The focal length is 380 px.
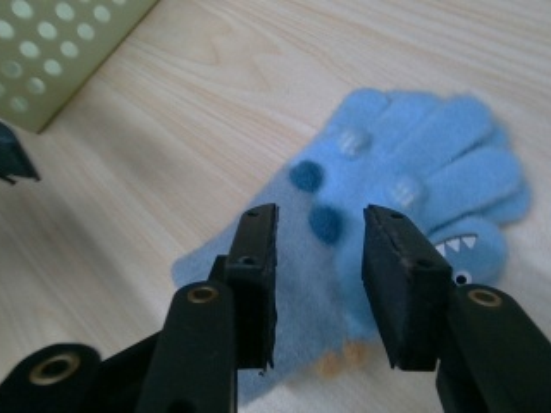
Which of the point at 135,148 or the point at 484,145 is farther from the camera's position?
the point at 135,148

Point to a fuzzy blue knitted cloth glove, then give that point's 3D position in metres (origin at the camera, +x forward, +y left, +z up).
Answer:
(402, 183), at (0.134, -0.046, 0.008)

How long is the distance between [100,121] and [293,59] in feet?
0.417

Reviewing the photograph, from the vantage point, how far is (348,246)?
131 millimetres

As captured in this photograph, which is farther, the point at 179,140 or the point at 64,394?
the point at 179,140

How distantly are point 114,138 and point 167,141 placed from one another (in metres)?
0.040

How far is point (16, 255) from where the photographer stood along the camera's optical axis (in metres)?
0.221

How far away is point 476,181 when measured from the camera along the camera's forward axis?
0.132m

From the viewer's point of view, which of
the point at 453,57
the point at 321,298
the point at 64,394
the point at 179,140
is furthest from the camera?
the point at 179,140

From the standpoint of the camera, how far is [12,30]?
0.205 m

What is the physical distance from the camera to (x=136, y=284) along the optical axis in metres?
0.183

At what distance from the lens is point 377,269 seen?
89 mm

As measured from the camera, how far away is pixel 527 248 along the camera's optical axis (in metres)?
0.130

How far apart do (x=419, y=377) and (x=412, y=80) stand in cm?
12.5

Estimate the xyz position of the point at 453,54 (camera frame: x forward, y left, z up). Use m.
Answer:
(0.166, -0.080, 0.069)

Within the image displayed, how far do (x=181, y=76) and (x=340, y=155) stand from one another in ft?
0.417

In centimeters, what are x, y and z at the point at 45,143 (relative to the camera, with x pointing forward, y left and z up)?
(24.7, 15.0, 4.1)

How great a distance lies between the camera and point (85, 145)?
9.15 inches
